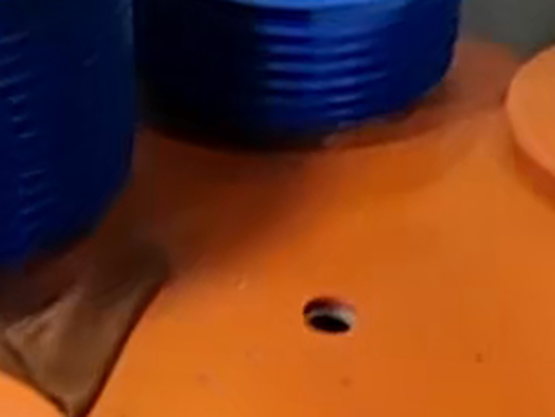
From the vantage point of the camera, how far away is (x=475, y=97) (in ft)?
4.436

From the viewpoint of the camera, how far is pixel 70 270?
1.079 meters

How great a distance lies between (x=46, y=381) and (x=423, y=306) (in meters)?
0.311

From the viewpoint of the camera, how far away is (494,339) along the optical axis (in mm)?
1086

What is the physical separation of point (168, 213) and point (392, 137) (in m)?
0.274

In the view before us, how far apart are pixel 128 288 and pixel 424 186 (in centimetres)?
29.8

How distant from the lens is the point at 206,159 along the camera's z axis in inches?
46.09

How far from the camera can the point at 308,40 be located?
121.3cm

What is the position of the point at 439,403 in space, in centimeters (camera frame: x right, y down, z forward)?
(12.2, 14.7, 104.4)

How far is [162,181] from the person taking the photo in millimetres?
1139

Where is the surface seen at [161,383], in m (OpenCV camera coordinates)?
(-0.088, 0.132, 1.035)

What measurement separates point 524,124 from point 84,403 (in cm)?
48.8

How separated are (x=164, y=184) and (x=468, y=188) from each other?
0.266 metres

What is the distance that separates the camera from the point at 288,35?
120.2 cm

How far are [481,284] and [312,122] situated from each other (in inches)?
9.34

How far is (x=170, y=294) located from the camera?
3.580 feet

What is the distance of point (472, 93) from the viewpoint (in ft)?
4.440

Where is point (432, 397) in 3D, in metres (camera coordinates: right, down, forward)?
(0.117, 0.144, 1.050)
